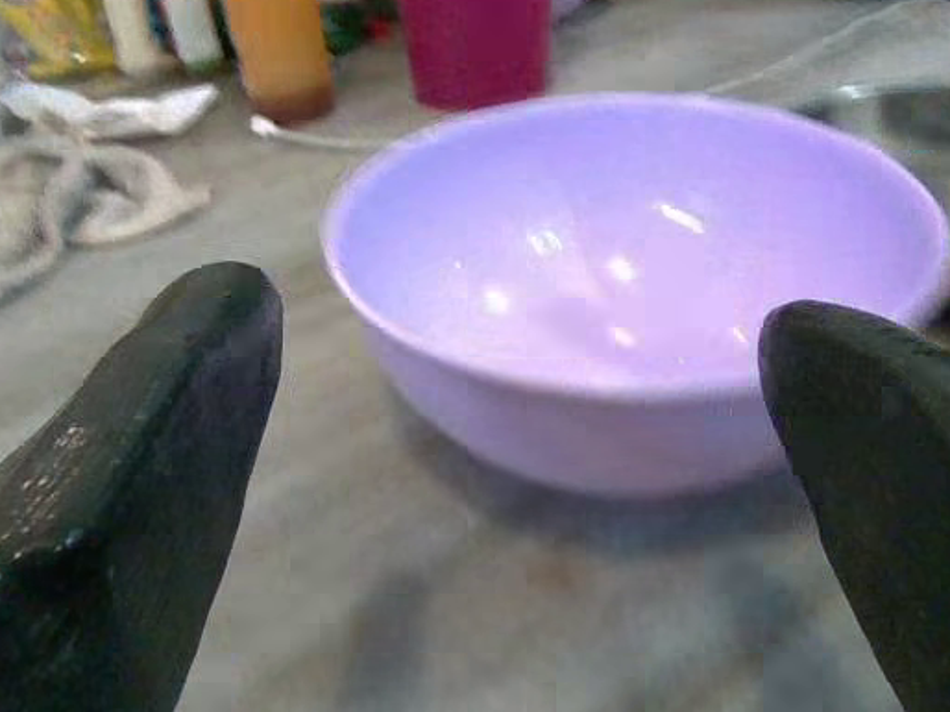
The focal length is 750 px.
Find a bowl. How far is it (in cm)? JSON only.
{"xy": [634, 270], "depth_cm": 24.4}
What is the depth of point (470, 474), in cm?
19.5
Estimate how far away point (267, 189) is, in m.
0.359
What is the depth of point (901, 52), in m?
0.439
